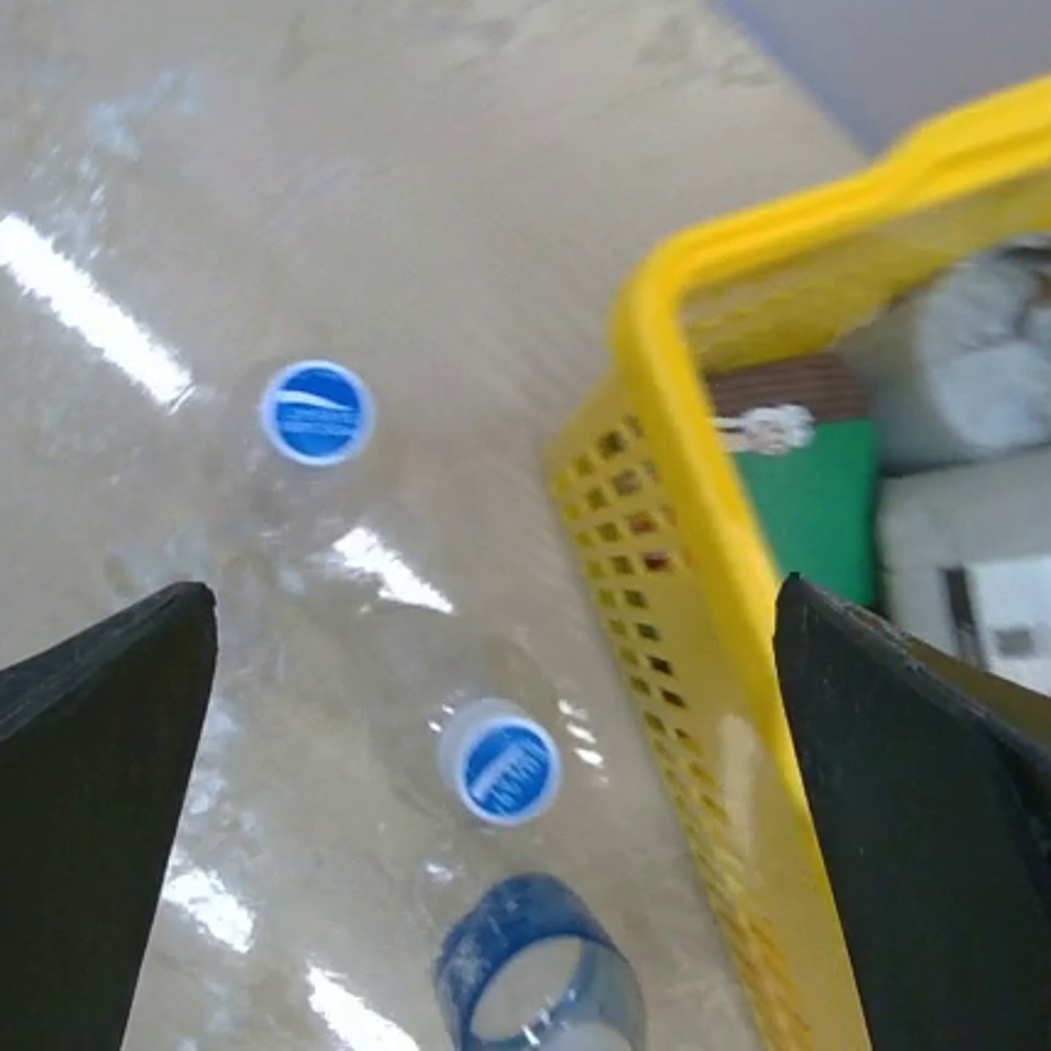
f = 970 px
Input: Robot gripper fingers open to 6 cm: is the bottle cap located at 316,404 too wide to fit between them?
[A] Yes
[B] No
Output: [B] No
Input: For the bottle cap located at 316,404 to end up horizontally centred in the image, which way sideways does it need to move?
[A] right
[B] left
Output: [A] right
